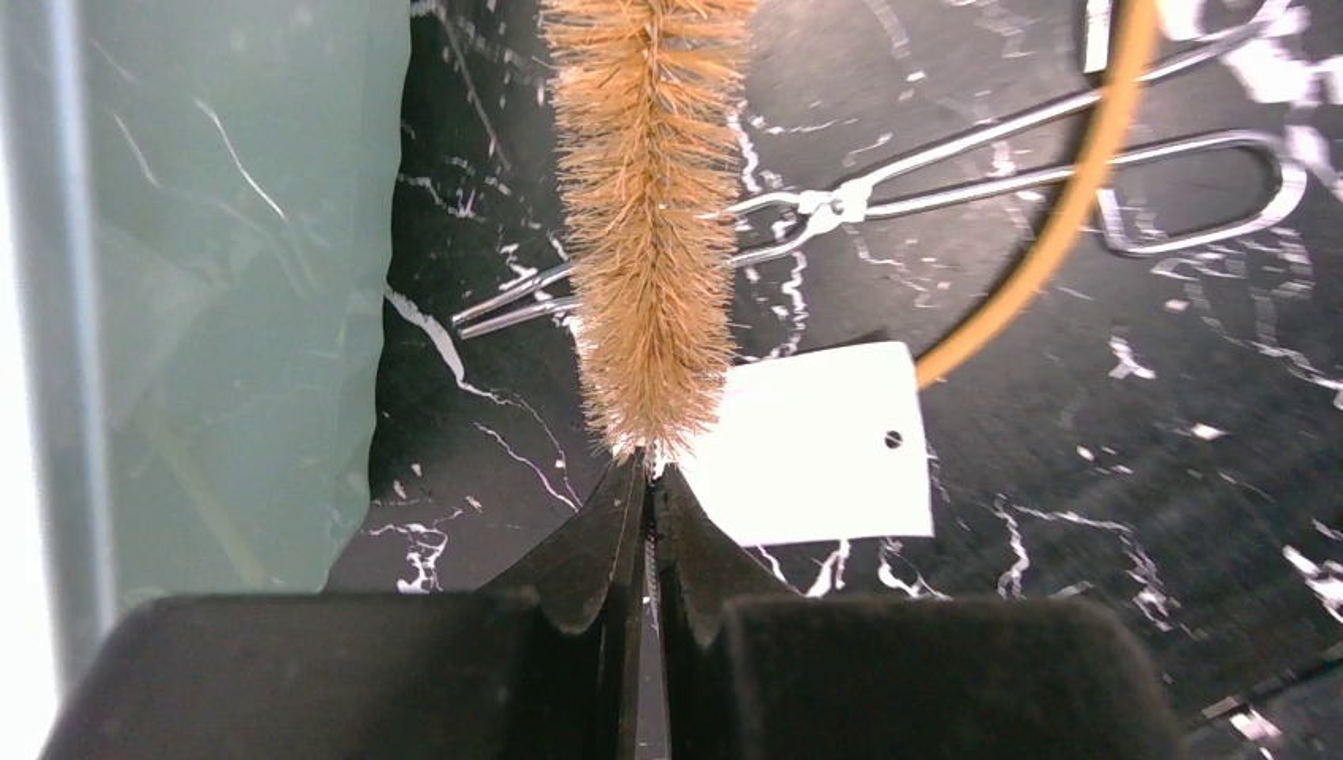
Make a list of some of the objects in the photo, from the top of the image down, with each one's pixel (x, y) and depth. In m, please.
clear plastic container: [200, 195]; 0.215 m
orange rubber tube: [954, 352]; 0.205 m
white plastic card: [829, 444]; 0.214 m

